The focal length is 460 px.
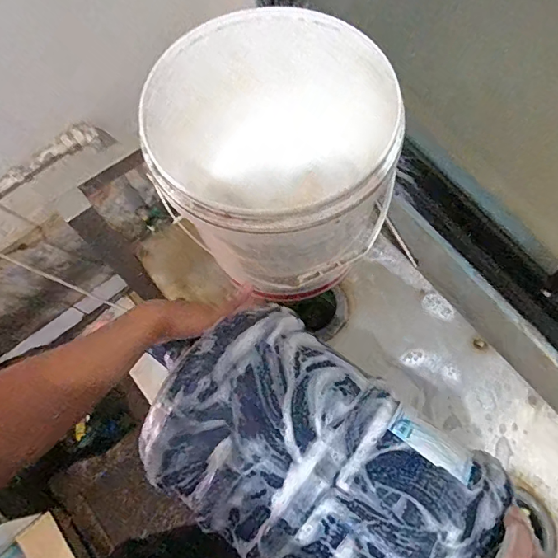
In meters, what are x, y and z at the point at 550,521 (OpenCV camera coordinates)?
(0.389, 0.348, 0.621)

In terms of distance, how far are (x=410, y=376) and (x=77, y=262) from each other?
997 millimetres

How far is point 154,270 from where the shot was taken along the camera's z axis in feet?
2.698

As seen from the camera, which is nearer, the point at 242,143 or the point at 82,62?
the point at 242,143

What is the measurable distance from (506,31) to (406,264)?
1.230ft

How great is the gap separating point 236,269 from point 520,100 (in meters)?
0.504

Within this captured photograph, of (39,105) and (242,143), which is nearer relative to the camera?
(242,143)

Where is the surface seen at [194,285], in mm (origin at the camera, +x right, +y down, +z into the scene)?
(-145, 12, 812)

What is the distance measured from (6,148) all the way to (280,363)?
0.844 metres

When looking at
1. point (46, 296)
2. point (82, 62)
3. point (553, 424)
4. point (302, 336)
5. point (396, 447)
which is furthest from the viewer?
point (46, 296)

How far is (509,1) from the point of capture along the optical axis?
65.4cm

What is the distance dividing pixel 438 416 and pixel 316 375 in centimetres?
29.6

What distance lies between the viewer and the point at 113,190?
1.210m

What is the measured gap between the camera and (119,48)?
103.9 cm

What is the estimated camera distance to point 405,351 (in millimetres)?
730

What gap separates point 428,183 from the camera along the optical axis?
2.642ft

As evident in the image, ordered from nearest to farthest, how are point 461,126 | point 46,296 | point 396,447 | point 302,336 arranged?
point 396,447 → point 302,336 → point 461,126 → point 46,296

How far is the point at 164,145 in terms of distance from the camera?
0.711 metres

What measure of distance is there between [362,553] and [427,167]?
624mm

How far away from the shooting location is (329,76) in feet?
2.169

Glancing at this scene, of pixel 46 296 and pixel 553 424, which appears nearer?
pixel 553 424

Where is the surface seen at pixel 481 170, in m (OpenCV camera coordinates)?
(0.336, -0.180, 0.747)

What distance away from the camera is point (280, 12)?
60.0cm
